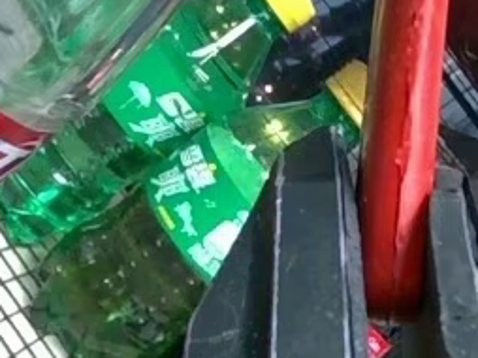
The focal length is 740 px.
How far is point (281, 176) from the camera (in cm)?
8.1
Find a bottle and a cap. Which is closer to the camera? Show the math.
Bottle: at (128, 277), depth ≈ 26.8 cm
Cap: at (296, 14), depth ≈ 32.5 cm
Comparison: 26.8 < 32.5
Answer: bottle
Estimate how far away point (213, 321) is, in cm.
6.7
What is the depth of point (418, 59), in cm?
7.7
